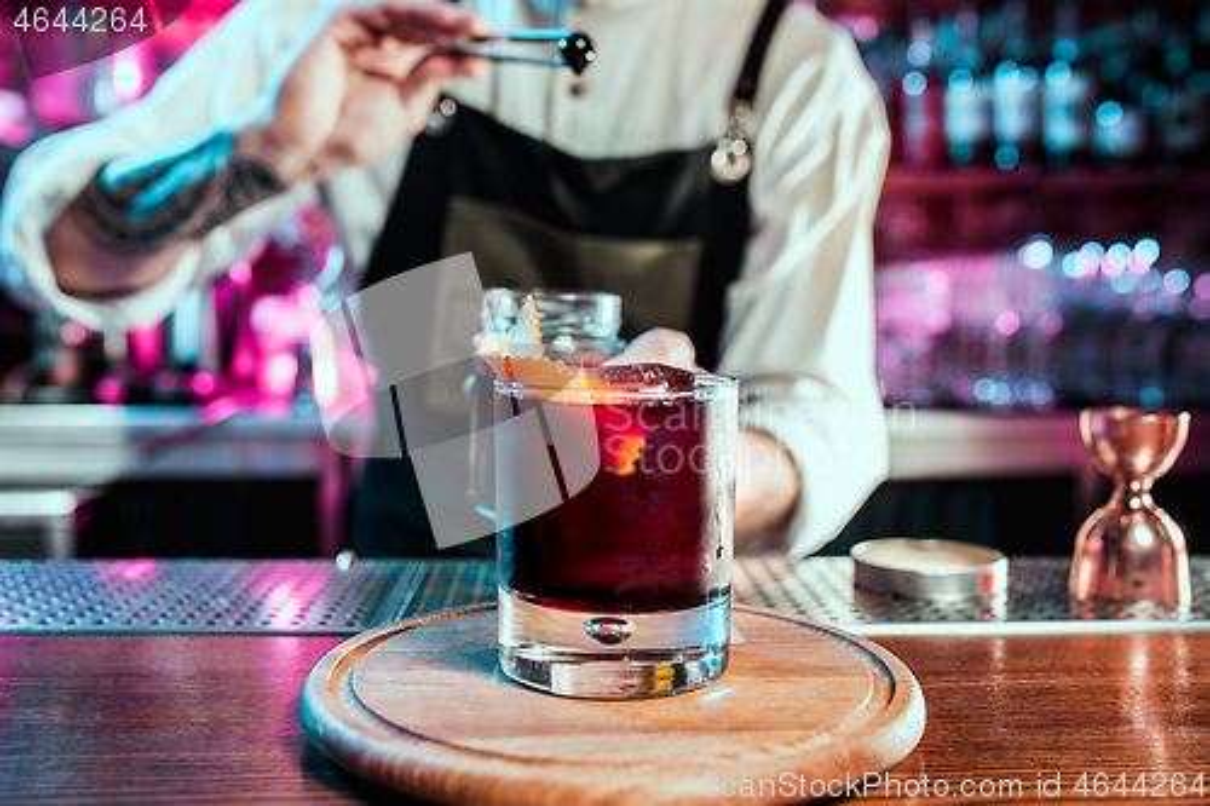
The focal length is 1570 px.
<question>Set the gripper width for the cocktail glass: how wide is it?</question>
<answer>Around 80 millimeters across.</answer>
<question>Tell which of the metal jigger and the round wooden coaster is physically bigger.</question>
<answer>The round wooden coaster is bigger.</answer>
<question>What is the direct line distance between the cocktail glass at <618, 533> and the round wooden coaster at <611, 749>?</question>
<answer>Around 79 millimeters, point to point.</answer>
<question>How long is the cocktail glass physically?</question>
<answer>I make the cocktail glass about 114 millimeters.</answer>
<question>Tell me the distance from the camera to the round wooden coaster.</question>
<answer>492 millimeters from the camera.</answer>
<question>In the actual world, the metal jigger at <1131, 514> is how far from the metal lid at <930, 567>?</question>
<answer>About 89 millimeters apart.</answer>
